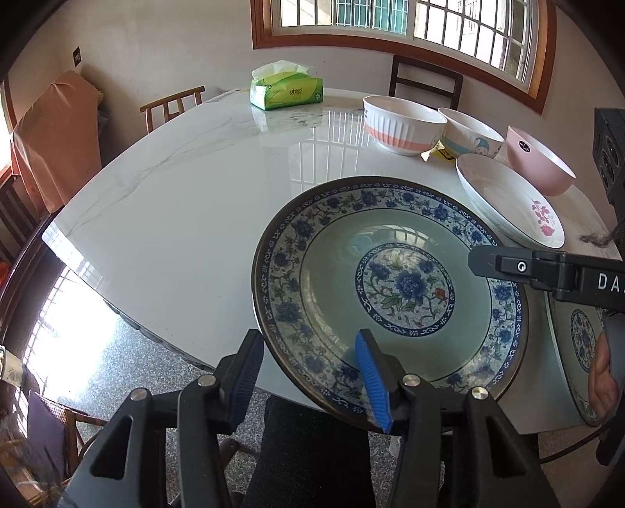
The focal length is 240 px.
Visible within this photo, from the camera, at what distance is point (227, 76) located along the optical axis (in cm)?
94.1

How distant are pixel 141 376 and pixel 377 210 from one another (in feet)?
3.31

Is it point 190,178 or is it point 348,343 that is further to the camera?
point 190,178

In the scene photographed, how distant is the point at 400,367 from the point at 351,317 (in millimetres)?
56

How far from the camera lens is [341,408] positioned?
94mm

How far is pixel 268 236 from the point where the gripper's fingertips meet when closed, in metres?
0.06

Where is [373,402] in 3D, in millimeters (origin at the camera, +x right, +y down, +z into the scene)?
(25, 51, 80)

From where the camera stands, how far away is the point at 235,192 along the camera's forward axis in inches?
8.57

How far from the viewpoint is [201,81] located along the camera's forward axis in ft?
3.19

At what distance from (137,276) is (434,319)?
22.4 centimetres

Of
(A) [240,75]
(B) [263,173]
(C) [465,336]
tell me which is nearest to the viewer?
(C) [465,336]

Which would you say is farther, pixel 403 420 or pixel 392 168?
pixel 392 168

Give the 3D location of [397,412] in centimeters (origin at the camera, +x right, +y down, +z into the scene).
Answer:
(2.9, 4.6, 6.5)

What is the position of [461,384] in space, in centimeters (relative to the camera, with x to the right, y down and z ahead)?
(8.8, 6.6, 10.5)

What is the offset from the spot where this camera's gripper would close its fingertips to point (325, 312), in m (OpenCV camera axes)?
(0.010, -0.010, 0.007)

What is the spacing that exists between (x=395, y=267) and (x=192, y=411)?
0.483 feet

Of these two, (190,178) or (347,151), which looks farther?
(347,151)

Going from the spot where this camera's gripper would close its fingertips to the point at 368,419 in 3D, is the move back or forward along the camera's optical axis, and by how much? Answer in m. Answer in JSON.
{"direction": "back", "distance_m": 0.041}

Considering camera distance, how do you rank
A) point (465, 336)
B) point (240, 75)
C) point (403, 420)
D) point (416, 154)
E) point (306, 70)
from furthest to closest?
point (240, 75) > point (306, 70) > point (416, 154) > point (465, 336) > point (403, 420)

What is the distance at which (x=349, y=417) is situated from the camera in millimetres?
90

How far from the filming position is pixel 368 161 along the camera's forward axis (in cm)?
25.2

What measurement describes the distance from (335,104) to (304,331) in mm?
472

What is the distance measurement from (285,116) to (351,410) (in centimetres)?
42.9

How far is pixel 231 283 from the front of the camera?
0.16 m

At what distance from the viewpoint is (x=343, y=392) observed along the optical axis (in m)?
0.10

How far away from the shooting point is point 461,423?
0.06 m

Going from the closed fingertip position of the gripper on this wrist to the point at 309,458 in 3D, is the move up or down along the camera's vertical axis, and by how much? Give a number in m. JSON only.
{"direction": "down", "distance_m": 0.144}
